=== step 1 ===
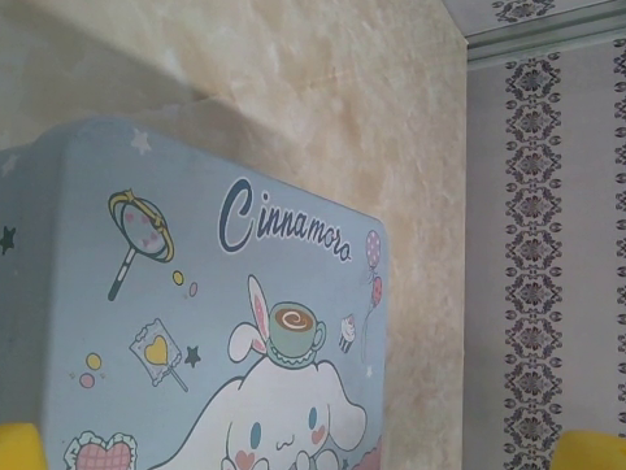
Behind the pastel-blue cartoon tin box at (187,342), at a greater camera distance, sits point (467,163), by 0.63 meters.
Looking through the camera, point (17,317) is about 0.11 meters away.
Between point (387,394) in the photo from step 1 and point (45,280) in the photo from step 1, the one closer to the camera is point (45,280) in the photo from step 1.
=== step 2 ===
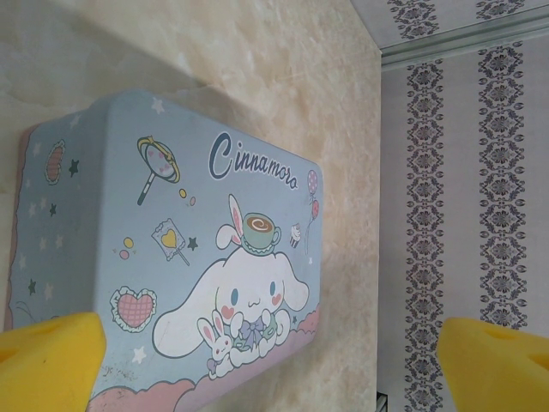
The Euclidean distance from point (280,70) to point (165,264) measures 0.28 meters.
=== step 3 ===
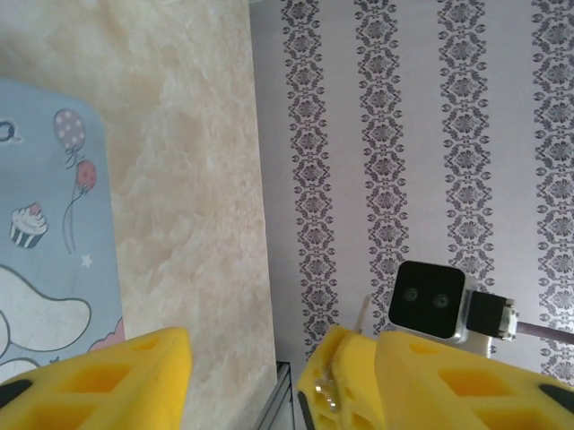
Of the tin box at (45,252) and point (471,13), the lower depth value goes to the tin box at (45,252).
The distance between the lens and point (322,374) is 0.13 meters.
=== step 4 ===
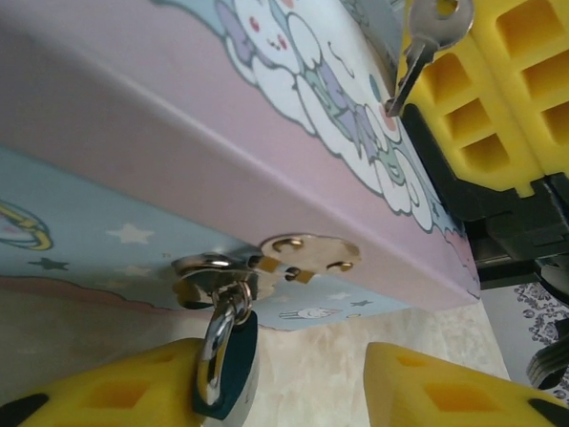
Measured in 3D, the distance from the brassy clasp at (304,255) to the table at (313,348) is 0.11 meters.
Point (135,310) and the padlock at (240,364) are 0.04 meters apart.
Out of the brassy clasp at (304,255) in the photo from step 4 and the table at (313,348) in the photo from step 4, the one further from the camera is the table.
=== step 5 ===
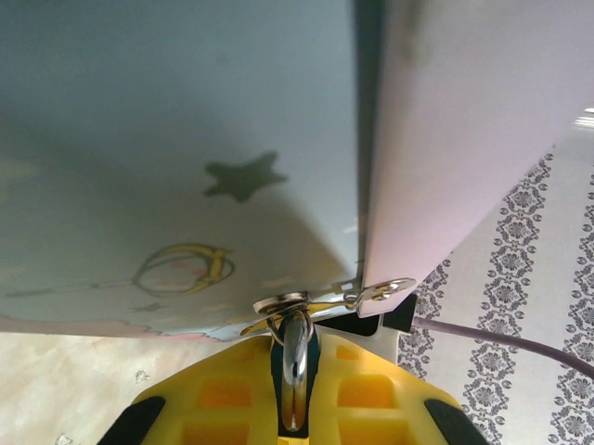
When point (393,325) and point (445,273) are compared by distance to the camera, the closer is point (393,325).
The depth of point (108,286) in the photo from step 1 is 0.11 meters.
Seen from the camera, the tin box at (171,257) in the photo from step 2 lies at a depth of 0.13 meters.
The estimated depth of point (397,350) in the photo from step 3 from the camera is 0.08 meters.
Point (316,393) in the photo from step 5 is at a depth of 0.07 meters.
